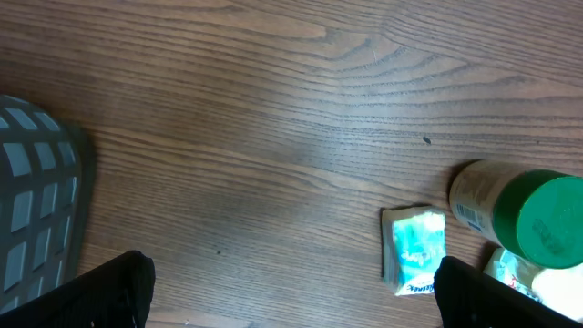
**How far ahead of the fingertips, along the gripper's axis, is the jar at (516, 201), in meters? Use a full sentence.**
Depth-wise, along the approach, the jar at (516, 201) lies in front of the fingers by 0.10m.

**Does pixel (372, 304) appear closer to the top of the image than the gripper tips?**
No.

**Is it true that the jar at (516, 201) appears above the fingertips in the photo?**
Yes.

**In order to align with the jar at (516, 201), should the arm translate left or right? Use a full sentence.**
Compared with the jaws, the jar at (516, 201) is off to the right.

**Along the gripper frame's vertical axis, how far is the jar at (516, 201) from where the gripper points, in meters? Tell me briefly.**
It's 0.04m down.

